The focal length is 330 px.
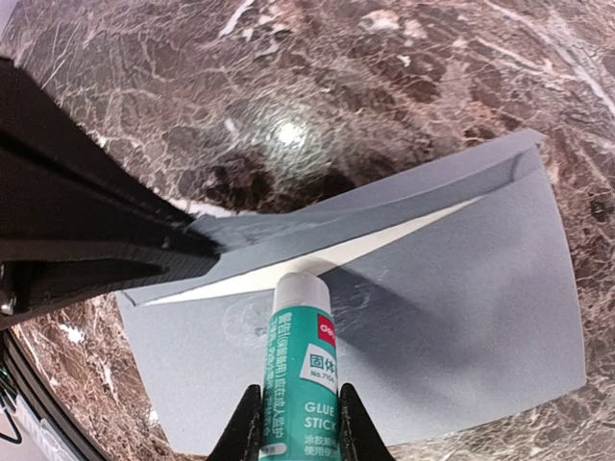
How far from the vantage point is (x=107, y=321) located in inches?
6.85

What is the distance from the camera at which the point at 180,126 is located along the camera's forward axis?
15.2 centimetres

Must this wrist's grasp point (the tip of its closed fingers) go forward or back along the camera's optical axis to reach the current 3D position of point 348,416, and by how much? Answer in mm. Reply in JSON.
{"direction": "back", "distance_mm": 21}

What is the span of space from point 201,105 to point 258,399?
0.131 meters

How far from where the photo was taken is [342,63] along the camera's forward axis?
12.5 centimetres

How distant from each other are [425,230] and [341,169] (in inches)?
1.58

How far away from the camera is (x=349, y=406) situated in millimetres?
77

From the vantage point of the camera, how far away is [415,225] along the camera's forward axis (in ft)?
0.385

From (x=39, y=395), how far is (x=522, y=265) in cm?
37.9

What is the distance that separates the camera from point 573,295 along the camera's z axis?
97 mm

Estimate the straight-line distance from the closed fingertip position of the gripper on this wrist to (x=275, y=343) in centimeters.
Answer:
1.9

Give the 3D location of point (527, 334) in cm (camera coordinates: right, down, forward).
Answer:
(9.0, 4.1, 10.4)

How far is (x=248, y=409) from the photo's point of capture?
3.01 inches

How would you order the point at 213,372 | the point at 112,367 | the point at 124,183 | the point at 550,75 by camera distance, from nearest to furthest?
the point at 124,183 < the point at 550,75 < the point at 213,372 < the point at 112,367

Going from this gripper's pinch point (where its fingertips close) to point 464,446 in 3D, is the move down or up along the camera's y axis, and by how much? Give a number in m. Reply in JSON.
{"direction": "down", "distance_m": 0.043}

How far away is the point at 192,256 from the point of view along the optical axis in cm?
8.8

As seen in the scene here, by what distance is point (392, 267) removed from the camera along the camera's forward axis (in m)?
0.121

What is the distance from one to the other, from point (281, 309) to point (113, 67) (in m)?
0.184

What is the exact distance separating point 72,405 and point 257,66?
280 mm

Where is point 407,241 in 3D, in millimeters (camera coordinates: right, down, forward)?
(41, 4, 119)

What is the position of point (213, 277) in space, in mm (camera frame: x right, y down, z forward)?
(-39, 21, 145)

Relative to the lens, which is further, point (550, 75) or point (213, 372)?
point (213, 372)

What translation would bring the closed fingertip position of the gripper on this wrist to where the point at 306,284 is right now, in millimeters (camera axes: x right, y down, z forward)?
(2, -33, 22)

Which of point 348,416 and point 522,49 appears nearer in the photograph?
point 348,416

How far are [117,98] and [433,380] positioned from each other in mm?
223

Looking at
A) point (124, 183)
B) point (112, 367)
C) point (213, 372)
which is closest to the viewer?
point (124, 183)

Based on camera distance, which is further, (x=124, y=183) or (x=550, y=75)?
(x=550, y=75)
